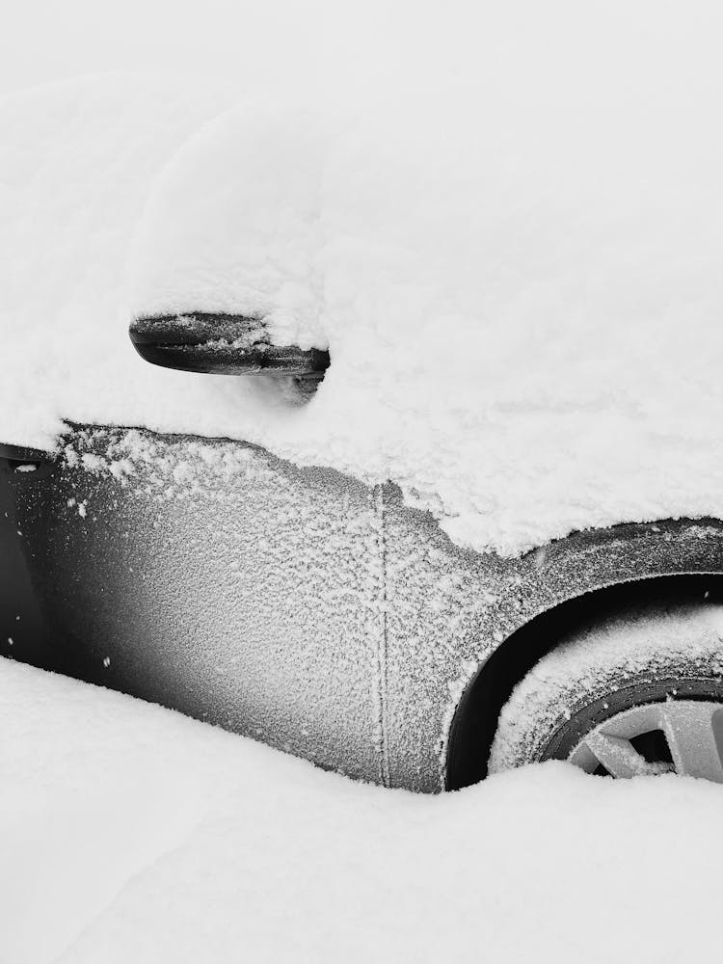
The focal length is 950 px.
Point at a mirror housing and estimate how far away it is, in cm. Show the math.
Pixel: (222, 346)
Endpoints: (129, 333), (328, 363)
Apparent size = √((328 − 129)² + (363 − 333)²) = 201 px
True size ≈ 24.0 cm
Distance from the camera = focal length × true size / apparent size = 950 × 24.0 / 201 = 113.4 cm
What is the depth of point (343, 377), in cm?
117.0
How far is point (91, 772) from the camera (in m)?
1.302
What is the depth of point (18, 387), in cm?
140.3
